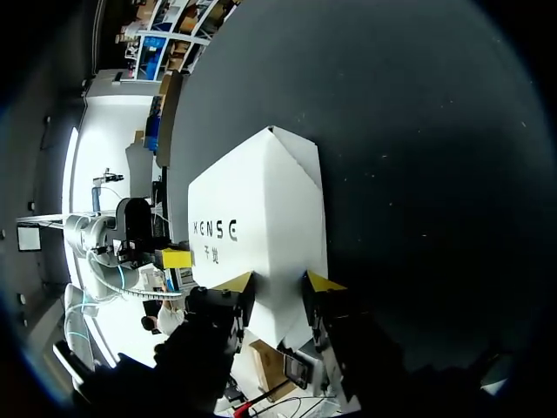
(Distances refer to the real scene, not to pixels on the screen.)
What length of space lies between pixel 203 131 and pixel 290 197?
29.5 cm

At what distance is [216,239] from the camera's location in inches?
5.95

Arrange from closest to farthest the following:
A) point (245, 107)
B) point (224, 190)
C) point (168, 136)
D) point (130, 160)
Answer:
point (224, 190) → point (245, 107) → point (168, 136) → point (130, 160)

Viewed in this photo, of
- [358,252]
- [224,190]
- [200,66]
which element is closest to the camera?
[358,252]

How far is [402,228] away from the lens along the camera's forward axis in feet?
0.263

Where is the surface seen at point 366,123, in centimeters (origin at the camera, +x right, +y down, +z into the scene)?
(5.1, -5.1, 9.2)

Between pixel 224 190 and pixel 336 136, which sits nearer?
pixel 336 136

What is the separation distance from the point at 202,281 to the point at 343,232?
17.2cm

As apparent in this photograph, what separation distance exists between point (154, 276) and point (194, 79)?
3110 mm

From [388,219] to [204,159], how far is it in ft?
0.994

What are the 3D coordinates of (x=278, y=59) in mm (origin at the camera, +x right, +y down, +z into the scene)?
(-2, -156, 144)

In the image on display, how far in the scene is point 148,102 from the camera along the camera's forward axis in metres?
2.368

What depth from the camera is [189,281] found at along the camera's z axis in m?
1.245

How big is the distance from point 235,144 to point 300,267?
0.166m

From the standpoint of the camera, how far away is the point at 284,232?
10.2cm

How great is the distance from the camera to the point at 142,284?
7.721 feet

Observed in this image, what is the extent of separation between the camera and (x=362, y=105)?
0.302ft

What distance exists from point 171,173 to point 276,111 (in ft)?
2.026

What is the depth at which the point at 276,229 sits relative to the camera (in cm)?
10.1

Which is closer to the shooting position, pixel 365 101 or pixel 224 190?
pixel 365 101

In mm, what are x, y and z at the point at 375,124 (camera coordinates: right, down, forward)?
(55, -49, 88)

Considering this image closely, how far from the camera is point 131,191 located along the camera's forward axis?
223.7 centimetres

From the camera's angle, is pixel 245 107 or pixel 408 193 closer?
pixel 408 193
